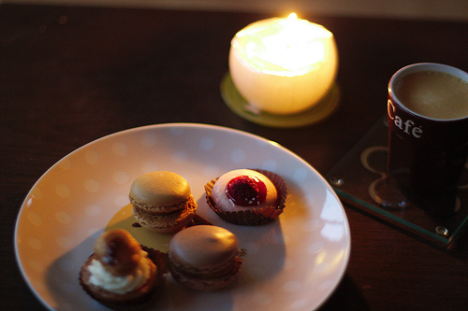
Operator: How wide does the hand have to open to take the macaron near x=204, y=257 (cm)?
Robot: My estimate is 4.5 cm.
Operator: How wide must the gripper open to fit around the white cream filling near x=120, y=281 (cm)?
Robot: 3.5 cm, roughly.
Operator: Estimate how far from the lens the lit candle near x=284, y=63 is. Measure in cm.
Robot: 54.0 cm, roughly.
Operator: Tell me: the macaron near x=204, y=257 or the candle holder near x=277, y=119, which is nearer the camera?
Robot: The nearer one is the macaron.
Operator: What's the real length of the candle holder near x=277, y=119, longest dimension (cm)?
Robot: It measures roughly 9.3 cm.
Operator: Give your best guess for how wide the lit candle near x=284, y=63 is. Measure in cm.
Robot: Approximately 8.7 cm.
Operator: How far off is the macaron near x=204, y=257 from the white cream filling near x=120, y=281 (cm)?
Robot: Roughly 5.2 cm in a straight line.
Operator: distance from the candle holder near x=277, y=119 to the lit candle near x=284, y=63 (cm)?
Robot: They're about 5.6 cm apart.
